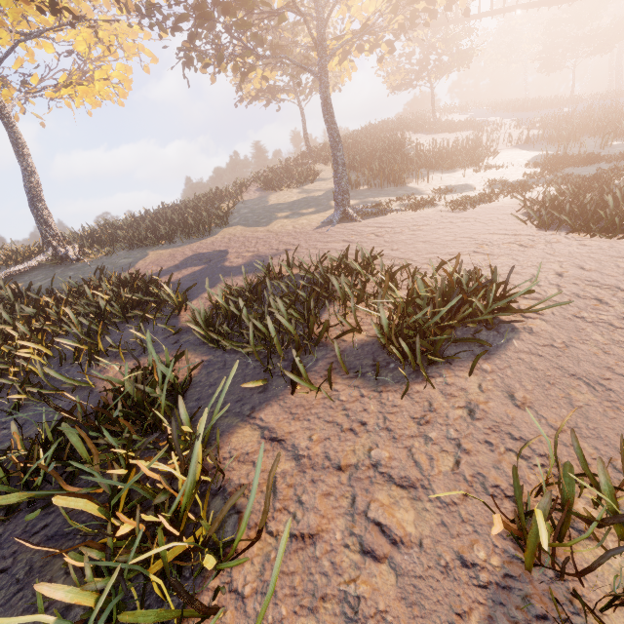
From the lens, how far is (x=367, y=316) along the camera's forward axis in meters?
6.70

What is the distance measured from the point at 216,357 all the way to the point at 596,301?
24.5ft

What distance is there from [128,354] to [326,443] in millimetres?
5285

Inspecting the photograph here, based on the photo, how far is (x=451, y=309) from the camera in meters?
5.72

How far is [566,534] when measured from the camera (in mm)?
2941

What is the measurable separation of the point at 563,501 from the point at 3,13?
21317 millimetres

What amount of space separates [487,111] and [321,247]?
4684 centimetres

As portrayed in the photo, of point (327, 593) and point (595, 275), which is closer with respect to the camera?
point (327, 593)

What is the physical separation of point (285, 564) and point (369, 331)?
401 cm

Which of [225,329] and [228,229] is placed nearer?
[225,329]

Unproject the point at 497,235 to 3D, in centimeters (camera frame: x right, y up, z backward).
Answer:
(606, 250, -1019)

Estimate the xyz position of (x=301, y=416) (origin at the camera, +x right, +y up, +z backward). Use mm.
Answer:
(-144, -1476, -4395)

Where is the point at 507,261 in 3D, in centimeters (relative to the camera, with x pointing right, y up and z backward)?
(511, 131, -815)

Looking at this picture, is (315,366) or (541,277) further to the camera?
(541,277)

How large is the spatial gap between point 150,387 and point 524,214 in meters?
13.5

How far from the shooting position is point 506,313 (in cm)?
509

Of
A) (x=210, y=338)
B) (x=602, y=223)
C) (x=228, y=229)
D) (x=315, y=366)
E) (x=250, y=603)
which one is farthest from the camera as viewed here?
(x=228, y=229)

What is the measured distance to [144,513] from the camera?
131 inches

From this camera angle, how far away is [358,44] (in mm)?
18188

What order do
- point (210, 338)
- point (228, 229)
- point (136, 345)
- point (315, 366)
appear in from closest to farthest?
point (315, 366)
point (210, 338)
point (136, 345)
point (228, 229)

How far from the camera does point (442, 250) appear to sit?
977 cm

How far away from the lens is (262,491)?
3.48 metres

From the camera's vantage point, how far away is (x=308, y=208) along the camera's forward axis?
62.3 ft
